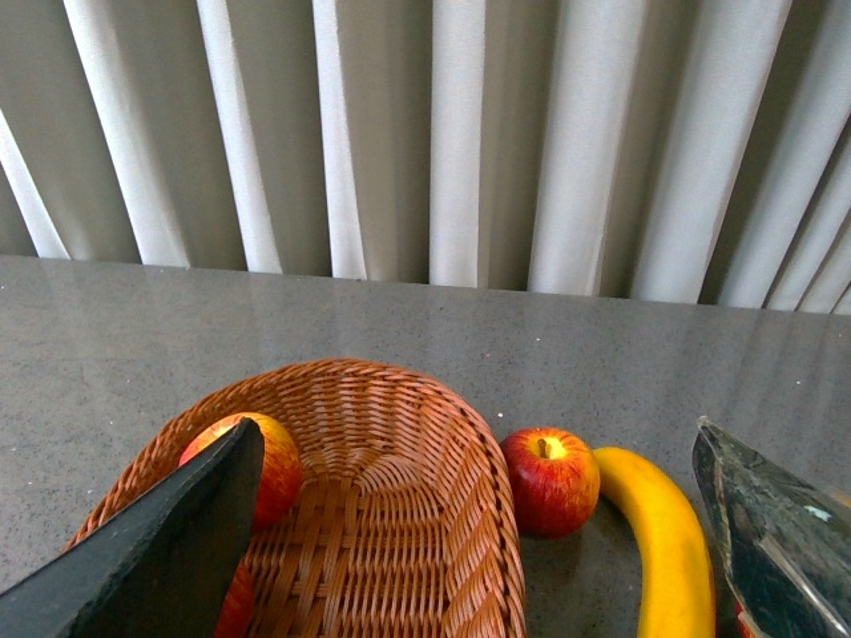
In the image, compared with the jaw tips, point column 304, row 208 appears higher.
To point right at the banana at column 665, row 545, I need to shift 139 mm to the right and 209 mm down.
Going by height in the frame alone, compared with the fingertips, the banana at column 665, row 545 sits lower.
